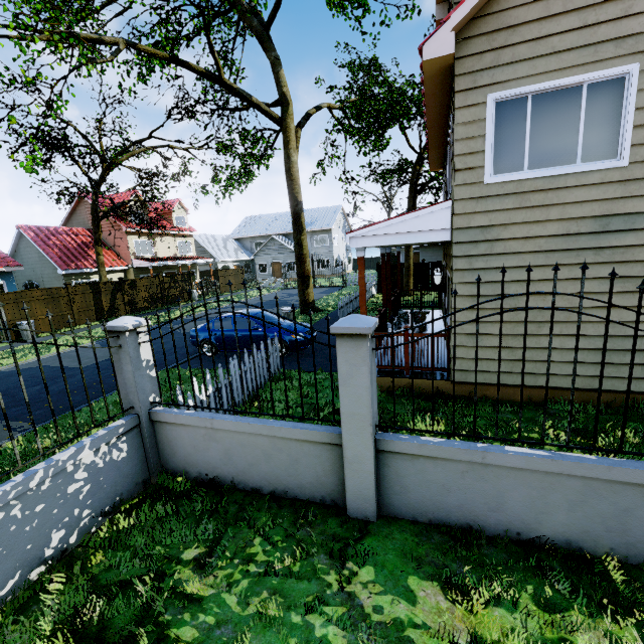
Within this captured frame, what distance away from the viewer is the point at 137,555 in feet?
11.8

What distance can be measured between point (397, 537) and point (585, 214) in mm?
5682

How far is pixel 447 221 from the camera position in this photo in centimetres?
598

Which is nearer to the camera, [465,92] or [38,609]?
[38,609]

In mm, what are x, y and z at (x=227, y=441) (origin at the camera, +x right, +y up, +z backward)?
(-1269, -1609, -4344)

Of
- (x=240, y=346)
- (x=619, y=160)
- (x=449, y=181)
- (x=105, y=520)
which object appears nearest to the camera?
(x=105, y=520)

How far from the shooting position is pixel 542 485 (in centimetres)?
315

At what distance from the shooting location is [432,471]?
3486 millimetres

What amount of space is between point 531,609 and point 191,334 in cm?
1114

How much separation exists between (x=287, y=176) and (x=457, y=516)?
16.3 metres

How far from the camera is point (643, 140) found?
4.87 metres

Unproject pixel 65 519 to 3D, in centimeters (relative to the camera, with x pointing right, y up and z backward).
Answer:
(-297, -229, -373)

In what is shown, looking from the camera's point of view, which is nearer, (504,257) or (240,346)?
(504,257)

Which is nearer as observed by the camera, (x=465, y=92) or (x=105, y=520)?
(x=105, y=520)

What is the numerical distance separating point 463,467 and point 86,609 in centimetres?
383

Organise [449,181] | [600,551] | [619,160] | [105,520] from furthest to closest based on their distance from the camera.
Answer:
[449,181] > [619,160] > [105,520] > [600,551]

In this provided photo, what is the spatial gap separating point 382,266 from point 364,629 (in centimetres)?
844

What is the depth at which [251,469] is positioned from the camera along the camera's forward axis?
4.32 meters

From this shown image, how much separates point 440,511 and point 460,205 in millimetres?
4935

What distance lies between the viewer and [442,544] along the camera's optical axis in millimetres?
3363

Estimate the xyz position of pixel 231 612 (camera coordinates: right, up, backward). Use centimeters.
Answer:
(-81, -261, -289)

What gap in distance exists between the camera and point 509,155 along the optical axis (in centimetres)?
549

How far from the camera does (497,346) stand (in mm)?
6160
